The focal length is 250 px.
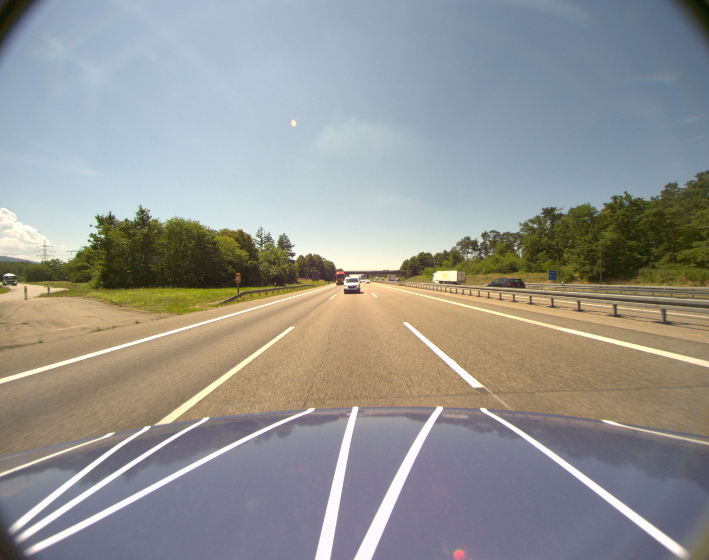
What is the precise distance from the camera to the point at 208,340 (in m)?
7.22

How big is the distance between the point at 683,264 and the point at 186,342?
6374 cm

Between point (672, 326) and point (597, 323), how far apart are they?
1.57 metres

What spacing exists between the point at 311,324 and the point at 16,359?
730cm

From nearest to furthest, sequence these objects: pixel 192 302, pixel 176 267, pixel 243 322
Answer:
1. pixel 243 322
2. pixel 192 302
3. pixel 176 267

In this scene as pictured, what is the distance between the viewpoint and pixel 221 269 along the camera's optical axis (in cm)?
4033

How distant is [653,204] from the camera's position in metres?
44.4

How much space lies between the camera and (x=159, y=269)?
31475mm

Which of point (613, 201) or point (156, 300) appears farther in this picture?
point (613, 201)

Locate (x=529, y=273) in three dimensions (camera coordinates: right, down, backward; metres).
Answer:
(40.79, -2.28, -58.32)

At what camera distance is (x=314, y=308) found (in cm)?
1486

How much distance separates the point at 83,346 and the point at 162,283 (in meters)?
34.5

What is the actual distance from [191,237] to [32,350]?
3233cm

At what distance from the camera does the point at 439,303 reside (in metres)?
14.5

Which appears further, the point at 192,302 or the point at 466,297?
the point at 192,302

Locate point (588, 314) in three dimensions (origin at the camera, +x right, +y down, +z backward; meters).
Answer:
(8.72, 1.20, -9.33)

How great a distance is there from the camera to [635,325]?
729 cm

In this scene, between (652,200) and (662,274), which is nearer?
(662,274)

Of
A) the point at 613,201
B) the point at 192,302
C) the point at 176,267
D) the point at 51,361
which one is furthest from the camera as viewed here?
the point at 613,201

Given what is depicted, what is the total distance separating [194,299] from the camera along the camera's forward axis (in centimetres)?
1976

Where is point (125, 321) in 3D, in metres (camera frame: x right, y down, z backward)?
(-10.48, 1.75, -11.35)

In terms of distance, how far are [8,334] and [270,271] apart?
1657 inches

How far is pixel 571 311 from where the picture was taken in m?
10.3
